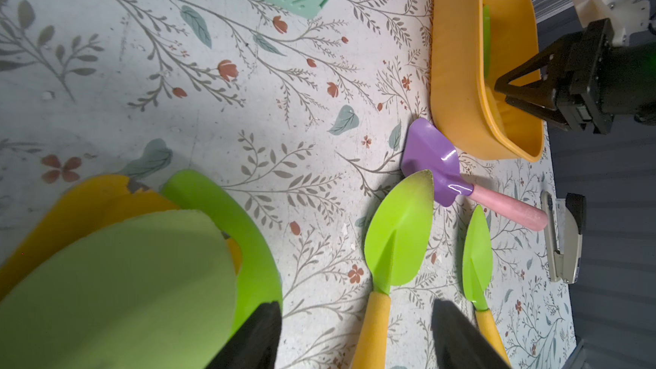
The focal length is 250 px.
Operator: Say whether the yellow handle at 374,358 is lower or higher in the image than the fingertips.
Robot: The yellow handle at 374,358 is lower in the image.
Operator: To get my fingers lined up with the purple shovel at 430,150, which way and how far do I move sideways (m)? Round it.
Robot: About 0.08 m right.
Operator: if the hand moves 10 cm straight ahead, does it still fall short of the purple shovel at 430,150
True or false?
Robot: true
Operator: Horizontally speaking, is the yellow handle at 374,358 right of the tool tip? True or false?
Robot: true
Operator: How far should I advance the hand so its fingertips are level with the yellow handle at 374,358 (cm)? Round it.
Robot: 4 cm along the approach axis.
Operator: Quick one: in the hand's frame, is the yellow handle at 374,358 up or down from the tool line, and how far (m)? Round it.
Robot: Go 0.09 m down.
